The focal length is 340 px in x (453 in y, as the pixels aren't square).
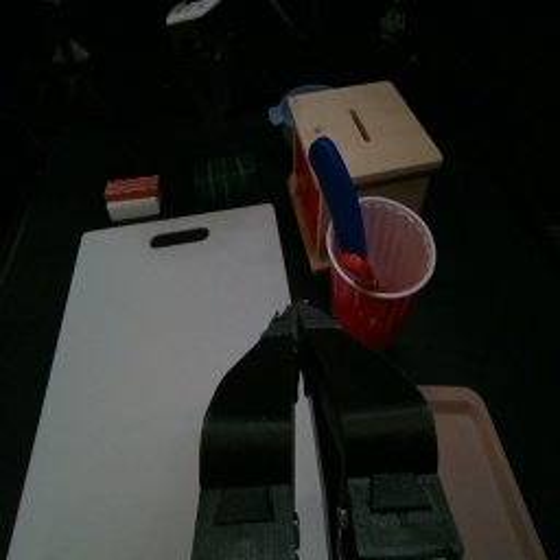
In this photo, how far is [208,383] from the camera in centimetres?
37.0

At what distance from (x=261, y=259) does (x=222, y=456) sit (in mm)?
400

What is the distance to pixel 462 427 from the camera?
0.34 meters

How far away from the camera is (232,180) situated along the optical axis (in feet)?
1.73

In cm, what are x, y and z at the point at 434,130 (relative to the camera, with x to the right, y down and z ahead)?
(29.2, -21.2, 65.3)

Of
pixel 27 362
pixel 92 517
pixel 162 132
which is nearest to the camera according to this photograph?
pixel 92 517

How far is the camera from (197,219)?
0.51m

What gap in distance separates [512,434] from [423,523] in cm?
35.2

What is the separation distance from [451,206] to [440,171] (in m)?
0.07

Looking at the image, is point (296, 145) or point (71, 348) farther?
point (296, 145)

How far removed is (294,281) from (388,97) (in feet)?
0.75

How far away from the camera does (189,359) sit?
1.267 feet

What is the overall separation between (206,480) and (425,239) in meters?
0.30

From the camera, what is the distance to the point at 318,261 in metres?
0.45

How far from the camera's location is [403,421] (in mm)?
73

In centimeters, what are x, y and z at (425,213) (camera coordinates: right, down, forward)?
(22.0, -7.4, 52.3)

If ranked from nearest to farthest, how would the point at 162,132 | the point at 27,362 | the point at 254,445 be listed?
1. the point at 254,445
2. the point at 27,362
3. the point at 162,132

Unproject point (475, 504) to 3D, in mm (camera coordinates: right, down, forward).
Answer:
(175, 153, 307)

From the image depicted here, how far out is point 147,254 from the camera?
18.68 inches

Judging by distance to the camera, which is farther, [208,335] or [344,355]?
[208,335]

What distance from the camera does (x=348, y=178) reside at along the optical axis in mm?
307

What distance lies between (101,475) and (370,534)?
33.2 centimetres

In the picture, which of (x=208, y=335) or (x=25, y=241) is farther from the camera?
(x=25, y=241)
